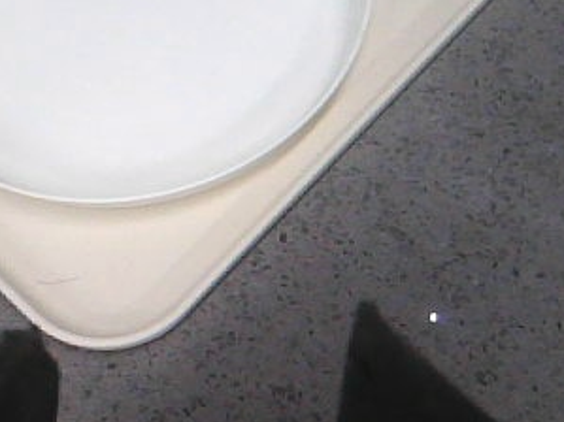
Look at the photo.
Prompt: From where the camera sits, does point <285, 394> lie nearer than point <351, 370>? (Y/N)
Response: N

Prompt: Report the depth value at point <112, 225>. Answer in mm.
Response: ~311 mm

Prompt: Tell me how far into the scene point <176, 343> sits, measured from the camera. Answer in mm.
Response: ~294 mm

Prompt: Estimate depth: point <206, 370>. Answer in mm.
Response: ~289 mm

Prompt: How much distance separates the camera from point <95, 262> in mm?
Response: ~305 mm

